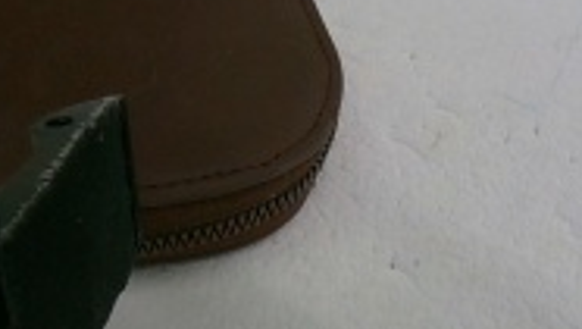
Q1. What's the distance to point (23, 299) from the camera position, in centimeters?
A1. 7.0 cm.

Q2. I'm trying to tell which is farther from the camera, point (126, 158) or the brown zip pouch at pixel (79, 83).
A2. The brown zip pouch at pixel (79, 83).

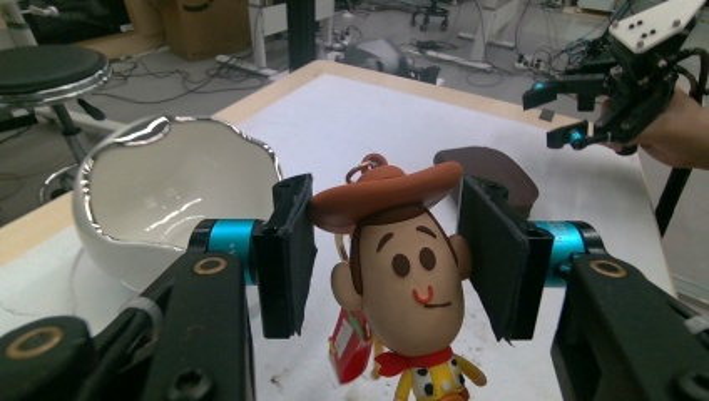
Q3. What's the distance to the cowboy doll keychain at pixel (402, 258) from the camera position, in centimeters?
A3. 8.4 cm.

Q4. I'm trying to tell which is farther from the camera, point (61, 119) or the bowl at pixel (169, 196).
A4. Point (61, 119).

